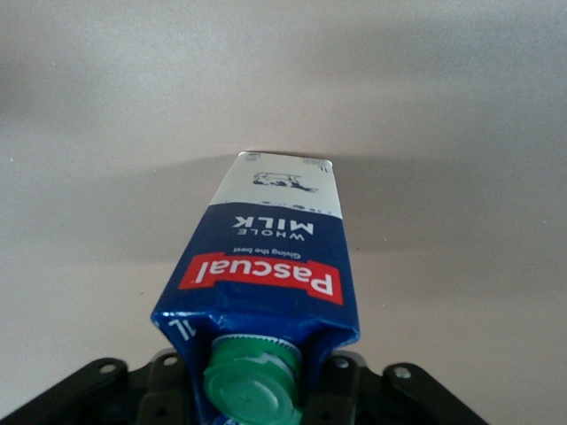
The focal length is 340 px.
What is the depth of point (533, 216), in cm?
28.6
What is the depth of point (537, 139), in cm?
25.8
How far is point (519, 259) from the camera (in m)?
0.304
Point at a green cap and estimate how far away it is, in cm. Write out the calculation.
Position in the image: (252, 371)
Endpoints: (205, 379), (296, 379)
Size in the image = 296 − 205 = 91 px
True size ≈ 2.7 cm
Depth = focal length × true size / size in the image = 340 × 2.7 / 91 = 10.1 cm
